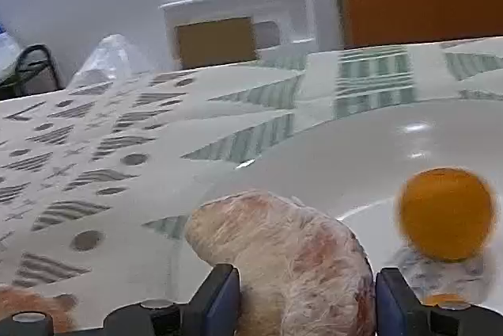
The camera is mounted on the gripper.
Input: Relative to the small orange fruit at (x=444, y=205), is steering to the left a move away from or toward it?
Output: away from
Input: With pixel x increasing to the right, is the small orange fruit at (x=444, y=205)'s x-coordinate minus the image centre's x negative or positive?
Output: positive
